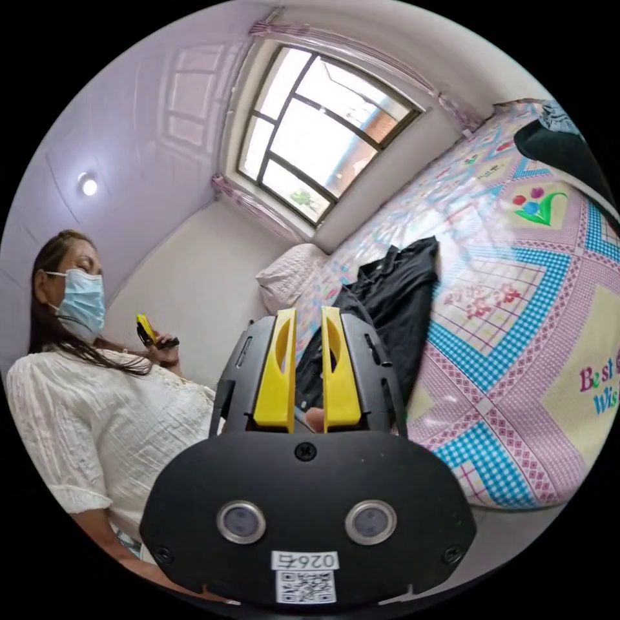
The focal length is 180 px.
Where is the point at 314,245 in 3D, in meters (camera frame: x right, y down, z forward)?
(0.077, -1.096, 2.715)

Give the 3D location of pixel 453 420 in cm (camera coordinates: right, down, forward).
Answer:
(20.9, 15.0, 19.3)

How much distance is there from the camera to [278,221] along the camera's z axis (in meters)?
2.634

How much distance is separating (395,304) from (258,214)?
9.519 ft

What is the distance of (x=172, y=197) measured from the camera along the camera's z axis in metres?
1.904

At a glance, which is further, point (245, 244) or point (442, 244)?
point (245, 244)

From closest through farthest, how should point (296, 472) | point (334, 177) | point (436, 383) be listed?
point (296, 472) → point (436, 383) → point (334, 177)

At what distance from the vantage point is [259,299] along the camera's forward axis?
2750 mm

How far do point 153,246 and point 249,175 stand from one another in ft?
6.504

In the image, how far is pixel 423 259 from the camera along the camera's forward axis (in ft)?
1.470

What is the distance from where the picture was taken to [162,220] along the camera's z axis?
2059mm

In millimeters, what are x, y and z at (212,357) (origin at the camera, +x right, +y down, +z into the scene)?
(-1420, 592, 2437)

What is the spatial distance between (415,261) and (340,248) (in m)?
1.897

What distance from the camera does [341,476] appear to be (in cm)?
3.9

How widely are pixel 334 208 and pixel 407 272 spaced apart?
2.099 m

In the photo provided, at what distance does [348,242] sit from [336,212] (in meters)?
0.519

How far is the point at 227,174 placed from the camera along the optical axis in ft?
7.551

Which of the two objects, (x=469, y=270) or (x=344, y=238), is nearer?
(x=469, y=270)

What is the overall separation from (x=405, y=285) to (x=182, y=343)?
9.205 feet

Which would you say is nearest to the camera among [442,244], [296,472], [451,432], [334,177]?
[296,472]

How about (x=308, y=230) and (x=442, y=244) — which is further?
(x=308, y=230)

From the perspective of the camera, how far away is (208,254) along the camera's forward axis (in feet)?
8.392

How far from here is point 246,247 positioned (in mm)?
2767
